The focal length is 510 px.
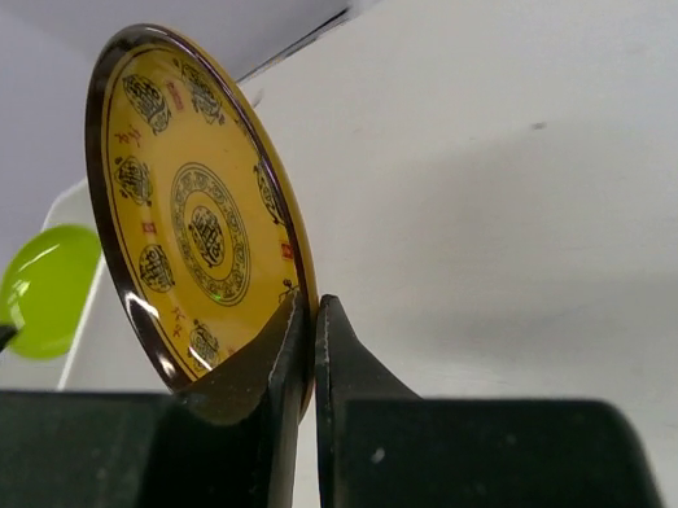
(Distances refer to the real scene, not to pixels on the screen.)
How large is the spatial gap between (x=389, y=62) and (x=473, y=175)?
0.20 m

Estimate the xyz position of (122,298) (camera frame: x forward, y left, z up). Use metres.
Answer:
(0.236, 0.101, -0.021)

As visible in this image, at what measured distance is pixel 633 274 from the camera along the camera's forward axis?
280 mm

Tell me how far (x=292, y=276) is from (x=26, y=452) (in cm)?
13.1

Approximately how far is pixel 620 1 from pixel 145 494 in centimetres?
41.7

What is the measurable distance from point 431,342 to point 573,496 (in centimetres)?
34.3

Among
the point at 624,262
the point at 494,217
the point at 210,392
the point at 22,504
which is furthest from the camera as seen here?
the point at 494,217

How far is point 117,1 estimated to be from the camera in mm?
719

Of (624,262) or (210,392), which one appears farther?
(624,262)

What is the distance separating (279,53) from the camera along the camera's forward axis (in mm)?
766

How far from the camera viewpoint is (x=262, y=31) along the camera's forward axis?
734 mm

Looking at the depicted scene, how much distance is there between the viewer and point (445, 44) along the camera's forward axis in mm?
465

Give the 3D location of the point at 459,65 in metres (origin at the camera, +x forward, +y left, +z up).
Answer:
(0.440, -0.105, 0.164)

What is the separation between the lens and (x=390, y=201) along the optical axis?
44.8 centimetres

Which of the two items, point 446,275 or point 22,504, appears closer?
point 22,504

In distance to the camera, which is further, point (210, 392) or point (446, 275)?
point (446, 275)

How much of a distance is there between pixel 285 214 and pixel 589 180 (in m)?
0.25

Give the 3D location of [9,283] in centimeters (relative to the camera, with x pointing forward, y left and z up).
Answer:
(56.1, 36.9, -3.3)

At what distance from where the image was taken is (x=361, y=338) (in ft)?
1.38

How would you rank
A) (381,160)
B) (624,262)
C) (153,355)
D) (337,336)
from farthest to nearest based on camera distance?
(381,160), (624,262), (153,355), (337,336)

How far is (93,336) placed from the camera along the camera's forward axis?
0.44 m

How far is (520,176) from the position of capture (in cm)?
35.6

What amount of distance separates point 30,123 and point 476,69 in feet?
2.35
